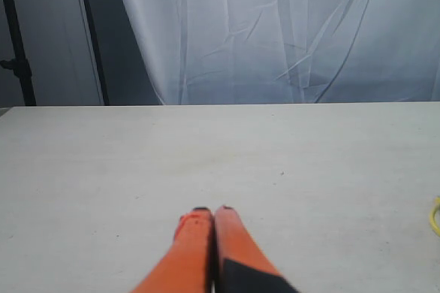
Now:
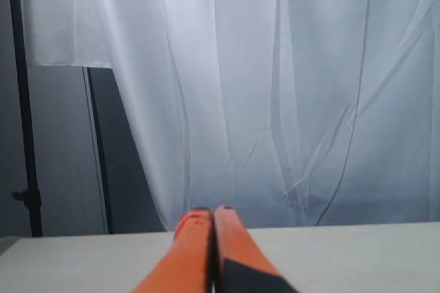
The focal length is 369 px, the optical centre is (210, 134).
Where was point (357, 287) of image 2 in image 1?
[350, 158]
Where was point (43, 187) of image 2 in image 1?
[33, 61]
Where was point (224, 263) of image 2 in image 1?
on the gripper
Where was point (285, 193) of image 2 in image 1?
[286, 72]
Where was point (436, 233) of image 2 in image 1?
[437, 112]
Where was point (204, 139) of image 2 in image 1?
[203, 9]
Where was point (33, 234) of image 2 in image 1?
[27, 106]
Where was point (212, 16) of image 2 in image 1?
out of view
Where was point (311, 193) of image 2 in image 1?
[313, 72]
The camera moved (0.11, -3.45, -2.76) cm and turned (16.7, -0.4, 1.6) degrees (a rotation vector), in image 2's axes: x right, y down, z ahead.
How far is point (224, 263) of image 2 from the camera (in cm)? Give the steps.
Match in image 1: it moves with the camera, so can't triangulate
Estimated depth ≈ 8.4 cm
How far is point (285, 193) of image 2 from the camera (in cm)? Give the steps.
Match in image 1: (286, 72)
Lens distortion: small
With the camera's turn undone = (286, 72) rotated by (-16.7, 0.4, -1.6) degrees = (288, 178)
Parallax in y = 178 - 193 = -15 px
Pixels from centre = 178 - 134 = 44 px
Depth = (focal length × move down - pixels from centre × move ahead) / parallax = (369 × (-3.45) - 44 × (-2.76)) / (-15) = (-1273.05 - (-121.44)) / (-15) = -1151.61 / (-15) = 76.8 cm
